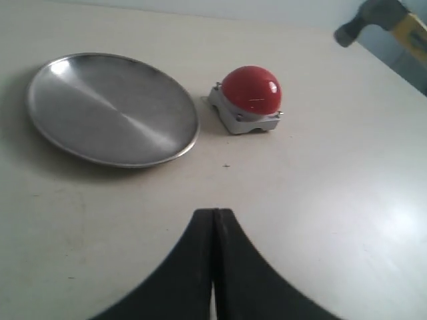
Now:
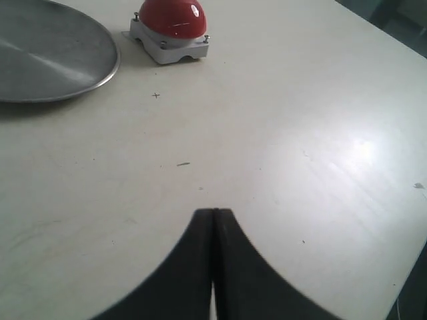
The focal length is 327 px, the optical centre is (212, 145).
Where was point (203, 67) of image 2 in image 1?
[271, 139]
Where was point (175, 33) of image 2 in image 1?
[251, 107]
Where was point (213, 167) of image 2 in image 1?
[276, 253]
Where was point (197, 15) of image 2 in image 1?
[274, 91]
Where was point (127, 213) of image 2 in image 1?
hidden
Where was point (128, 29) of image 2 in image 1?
[207, 95]
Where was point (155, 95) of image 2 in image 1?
[226, 166]
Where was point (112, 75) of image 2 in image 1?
[192, 144]
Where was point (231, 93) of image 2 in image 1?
[297, 170]
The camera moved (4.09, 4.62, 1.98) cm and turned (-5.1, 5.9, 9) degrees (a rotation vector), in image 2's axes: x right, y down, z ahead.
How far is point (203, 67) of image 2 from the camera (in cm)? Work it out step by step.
In image 1: (271, 139)
Lens distortion: small
Without the rotation = (271, 139) rotated by (5.1, -5.9, -9) degrees = (233, 104)
Shift in y = 104 - 67 = 37 px
Pixels from centre = 104 - 145 = -41 px
Depth = (focal length · move down - pixels from centre · move ahead) / shift = (327 · 4.62 - (-41) · 1.98) / 37 = (1510.74 - (-81.18)) / 37 = 1591.92 / 37 = 43.0 cm
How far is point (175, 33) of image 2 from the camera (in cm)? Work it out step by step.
In image 1: (251, 107)
Lens distortion: small
Without the rotation = (251, 107) rotated by (5.1, -5.9, -9) degrees = (209, 74)
Shift in y = 74 - 33 = 41 px
Pixels from centre = 74 - 145 = -71 px
Depth = (focal length · move down - pixels from centre · move ahead) / shift = (327 · 4.62 - (-71) · 1.98) / 41 = (1510.74 - (-140.58)) / 41 = 1651.32 / 41 = 40.3 cm
